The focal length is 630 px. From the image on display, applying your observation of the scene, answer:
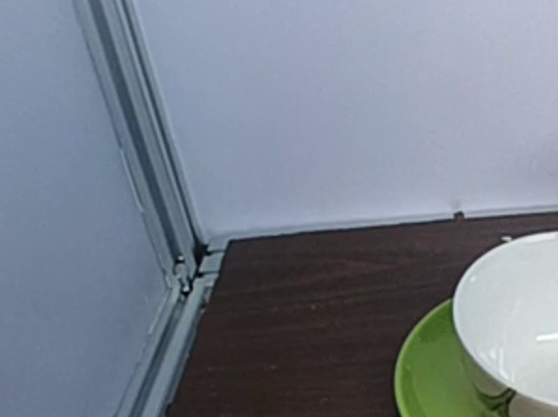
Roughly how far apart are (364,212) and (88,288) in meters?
0.224

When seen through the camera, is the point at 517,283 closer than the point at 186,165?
Yes

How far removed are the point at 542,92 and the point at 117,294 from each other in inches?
13.36

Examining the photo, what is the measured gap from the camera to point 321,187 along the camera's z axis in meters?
0.494

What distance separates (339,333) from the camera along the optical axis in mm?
360

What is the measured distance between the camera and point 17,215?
32.2cm

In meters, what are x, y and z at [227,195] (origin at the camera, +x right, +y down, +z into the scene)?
(-0.041, -0.011, 0.508)

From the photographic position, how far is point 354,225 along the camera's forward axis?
50.3cm

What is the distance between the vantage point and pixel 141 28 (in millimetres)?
451

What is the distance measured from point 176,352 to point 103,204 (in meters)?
0.116

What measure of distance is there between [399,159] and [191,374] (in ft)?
0.756

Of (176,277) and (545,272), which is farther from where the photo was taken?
(176,277)

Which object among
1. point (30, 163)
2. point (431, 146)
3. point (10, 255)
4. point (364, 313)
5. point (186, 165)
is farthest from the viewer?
point (186, 165)

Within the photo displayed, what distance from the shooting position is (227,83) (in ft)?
1.527

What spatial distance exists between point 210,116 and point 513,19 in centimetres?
23.6

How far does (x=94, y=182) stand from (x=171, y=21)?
13.2 centimetres

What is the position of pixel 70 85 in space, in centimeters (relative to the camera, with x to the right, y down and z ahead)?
(-13.7, -8.4, 39.8)

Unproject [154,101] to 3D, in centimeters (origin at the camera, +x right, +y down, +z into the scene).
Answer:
(-9.4, -8.2, 47.1)

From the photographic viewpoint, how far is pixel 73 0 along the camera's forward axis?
0.410 m

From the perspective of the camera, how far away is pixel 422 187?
0.482 m

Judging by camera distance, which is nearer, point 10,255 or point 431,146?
point 10,255

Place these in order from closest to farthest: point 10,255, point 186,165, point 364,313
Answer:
1. point 10,255
2. point 364,313
3. point 186,165

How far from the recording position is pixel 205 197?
51.2cm
